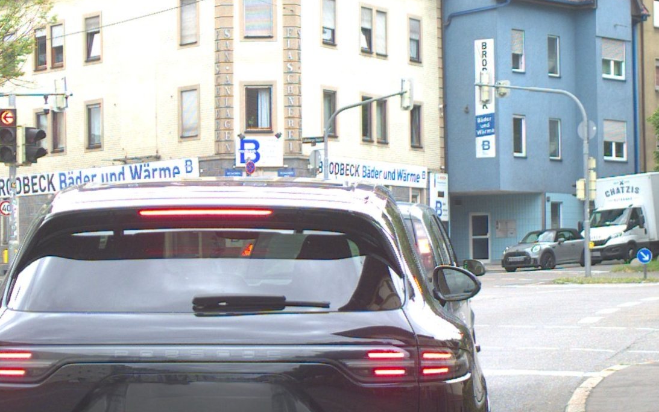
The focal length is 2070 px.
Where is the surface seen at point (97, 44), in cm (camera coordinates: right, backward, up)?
(-864, -7683, 597)

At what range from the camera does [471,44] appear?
80.2m

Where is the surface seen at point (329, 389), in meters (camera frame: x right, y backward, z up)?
(0.00, -6.52, -0.58)

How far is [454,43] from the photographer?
79.8 metres

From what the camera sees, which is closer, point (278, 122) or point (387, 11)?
point (278, 122)

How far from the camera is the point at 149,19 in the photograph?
7426 centimetres

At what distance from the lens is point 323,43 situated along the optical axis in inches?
2795

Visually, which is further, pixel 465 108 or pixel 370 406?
pixel 465 108

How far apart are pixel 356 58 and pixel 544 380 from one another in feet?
180

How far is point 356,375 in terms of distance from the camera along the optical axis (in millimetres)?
6525

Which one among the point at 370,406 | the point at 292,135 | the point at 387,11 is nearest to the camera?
the point at 370,406

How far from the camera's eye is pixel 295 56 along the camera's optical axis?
70337mm

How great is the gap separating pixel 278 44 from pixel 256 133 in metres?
3.10

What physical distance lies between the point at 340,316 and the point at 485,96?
73.6m

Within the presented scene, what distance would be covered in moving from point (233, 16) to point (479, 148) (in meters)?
13.7

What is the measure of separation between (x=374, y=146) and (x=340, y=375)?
67.5 meters

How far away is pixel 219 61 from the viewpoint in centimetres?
7095

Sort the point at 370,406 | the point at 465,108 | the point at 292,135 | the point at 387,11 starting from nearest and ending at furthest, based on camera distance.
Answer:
the point at 370,406
the point at 292,135
the point at 387,11
the point at 465,108

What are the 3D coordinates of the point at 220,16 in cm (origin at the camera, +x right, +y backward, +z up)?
(-375, -7097, 645)

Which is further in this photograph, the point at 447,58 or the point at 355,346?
the point at 447,58

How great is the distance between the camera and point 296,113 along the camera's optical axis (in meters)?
70.2

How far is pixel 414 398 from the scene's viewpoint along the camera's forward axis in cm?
661

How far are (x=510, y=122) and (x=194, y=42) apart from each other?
13927mm
